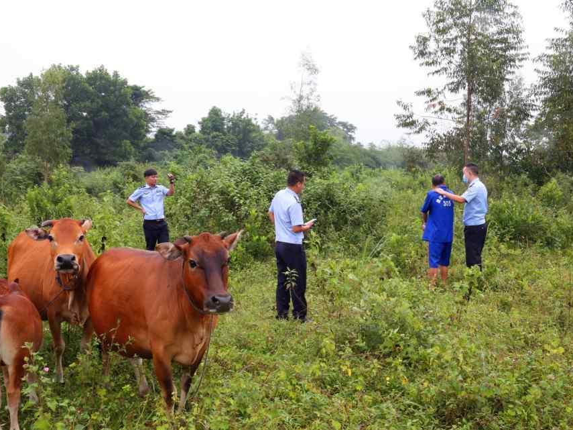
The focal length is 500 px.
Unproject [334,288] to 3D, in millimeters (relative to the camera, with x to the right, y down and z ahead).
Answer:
(501, 776, 5232)

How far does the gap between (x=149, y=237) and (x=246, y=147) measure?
3377cm

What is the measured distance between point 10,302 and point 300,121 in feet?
81.3

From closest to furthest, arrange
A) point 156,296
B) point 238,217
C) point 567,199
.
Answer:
point 156,296 → point 238,217 → point 567,199

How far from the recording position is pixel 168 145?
42027 millimetres

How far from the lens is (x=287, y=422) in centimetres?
345

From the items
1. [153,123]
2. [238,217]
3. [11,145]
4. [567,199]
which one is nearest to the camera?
[238,217]

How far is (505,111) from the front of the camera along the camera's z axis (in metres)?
14.8

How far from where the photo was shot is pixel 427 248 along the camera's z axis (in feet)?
28.9

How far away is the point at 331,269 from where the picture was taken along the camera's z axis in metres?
5.31

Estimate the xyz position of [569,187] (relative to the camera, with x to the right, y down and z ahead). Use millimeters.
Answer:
(8509, -827, 14795)

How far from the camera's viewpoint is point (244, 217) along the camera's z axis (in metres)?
9.91

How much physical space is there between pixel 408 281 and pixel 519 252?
2826 mm

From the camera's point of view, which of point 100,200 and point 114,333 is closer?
point 114,333

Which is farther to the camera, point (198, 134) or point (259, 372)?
point (198, 134)

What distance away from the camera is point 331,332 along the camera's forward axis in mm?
4878

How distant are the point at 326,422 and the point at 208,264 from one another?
4.54 ft

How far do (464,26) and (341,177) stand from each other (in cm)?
536

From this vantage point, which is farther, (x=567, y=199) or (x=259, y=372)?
(x=567, y=199)

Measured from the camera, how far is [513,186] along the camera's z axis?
1530 centimetres

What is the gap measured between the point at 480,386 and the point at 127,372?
10.2ft

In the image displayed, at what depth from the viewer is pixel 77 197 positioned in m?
13.0

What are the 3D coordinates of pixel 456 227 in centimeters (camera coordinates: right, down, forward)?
(365, 27, 1060)
